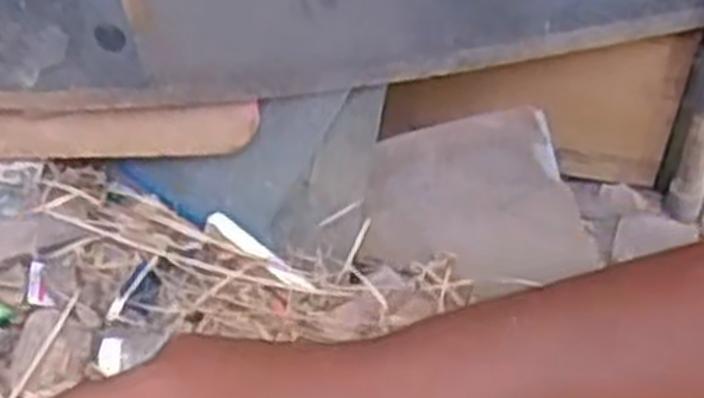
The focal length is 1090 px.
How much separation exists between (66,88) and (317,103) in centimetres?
21.2

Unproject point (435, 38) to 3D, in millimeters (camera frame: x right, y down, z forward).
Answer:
(68, -128, 885)

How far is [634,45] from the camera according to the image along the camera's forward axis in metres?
0.927

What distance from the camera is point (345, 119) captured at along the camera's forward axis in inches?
36.71

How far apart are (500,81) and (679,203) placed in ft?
0.712

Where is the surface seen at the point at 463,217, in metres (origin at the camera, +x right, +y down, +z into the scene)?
(0.102, 0.017, 0.992)

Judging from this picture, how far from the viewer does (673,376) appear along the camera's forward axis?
1.189 feet

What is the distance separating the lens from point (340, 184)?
0.976m

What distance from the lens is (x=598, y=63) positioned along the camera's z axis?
94.5 cm

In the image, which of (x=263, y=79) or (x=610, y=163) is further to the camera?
(x=610, y=163)

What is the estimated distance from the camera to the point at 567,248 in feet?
3.281

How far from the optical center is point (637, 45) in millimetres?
928

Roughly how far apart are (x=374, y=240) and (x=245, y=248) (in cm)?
11.7

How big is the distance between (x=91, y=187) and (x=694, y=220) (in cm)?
56.4

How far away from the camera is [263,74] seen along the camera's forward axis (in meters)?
0.909

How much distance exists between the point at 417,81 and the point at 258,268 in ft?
0.708

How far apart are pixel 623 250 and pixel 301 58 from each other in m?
0.352

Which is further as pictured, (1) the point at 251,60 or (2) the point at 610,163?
(2) the point at 610,163

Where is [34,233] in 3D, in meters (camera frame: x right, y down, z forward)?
(-0.277, 0.031, 0.969)

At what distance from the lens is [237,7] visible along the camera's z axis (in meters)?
0.871
